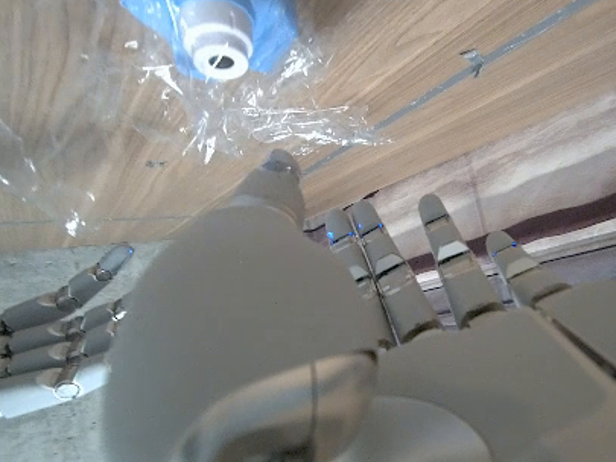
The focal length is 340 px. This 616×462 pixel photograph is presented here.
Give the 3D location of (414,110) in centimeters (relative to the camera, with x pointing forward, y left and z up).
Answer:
(39.7, -13.0, 13.4)

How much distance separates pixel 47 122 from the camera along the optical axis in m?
0.330

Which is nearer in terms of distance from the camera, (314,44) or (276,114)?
(314,44)

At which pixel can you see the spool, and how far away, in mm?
[218, 26], 183 mm

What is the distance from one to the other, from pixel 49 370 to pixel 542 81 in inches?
20.26

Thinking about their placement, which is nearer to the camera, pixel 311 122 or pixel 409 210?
pixel 311 122

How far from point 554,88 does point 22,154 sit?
1.914 feet

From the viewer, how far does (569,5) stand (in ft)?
0.814

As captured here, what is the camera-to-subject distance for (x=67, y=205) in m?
0.546

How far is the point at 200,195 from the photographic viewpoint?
0.593 m

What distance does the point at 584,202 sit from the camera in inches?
17.07

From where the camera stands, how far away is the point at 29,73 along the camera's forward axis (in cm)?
26.9

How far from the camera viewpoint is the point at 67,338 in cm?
27.1

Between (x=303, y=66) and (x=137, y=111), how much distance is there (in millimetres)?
150

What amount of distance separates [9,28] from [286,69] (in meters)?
0.162

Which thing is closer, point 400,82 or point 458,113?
point 400,82

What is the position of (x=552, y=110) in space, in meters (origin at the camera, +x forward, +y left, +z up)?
(0.453, -0.363, 0.166)

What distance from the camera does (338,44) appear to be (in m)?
0.269
